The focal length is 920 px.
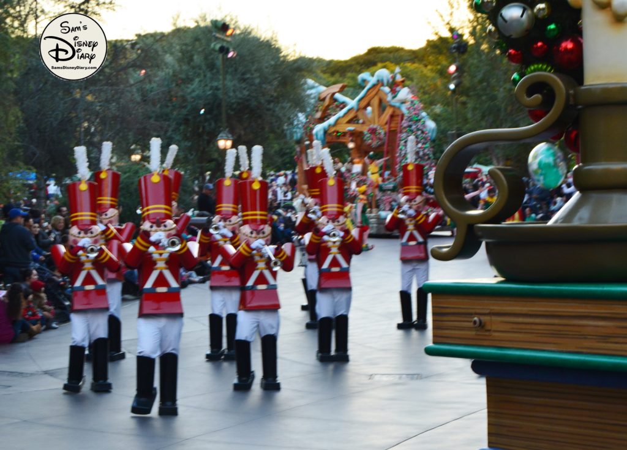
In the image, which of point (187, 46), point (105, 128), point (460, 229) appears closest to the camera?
point (460, 229)

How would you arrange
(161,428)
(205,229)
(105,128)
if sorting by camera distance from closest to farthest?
(161,428) < (205,229) < (105,128)

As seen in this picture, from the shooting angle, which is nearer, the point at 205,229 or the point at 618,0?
the point at 618,0

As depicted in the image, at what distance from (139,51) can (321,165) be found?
1348cm

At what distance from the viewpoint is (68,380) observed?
9148 mm

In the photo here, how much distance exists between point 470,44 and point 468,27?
2.08ft

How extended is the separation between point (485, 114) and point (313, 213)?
24.3m

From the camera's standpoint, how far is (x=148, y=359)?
796 cm

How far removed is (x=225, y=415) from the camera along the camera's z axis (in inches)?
315

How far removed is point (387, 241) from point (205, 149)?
8844mm

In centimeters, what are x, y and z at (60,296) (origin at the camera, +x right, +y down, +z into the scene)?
(-396, 111, 1444)

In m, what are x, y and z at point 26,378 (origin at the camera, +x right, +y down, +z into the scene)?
(-3.13, 1.68, 10.06)

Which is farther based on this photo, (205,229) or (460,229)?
(205,229)

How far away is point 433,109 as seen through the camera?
46.7 metres

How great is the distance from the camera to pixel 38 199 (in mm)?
22031

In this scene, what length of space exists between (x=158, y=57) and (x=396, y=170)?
817 cm

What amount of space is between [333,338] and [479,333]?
10274 mm

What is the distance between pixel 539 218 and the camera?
767 inches

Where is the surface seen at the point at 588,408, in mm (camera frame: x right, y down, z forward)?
(700, 467, 2352)

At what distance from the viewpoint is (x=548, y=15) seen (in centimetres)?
266

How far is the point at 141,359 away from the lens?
7992 millimetres

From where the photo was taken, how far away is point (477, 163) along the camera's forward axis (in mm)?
47438

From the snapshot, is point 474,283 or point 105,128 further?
point 105,128
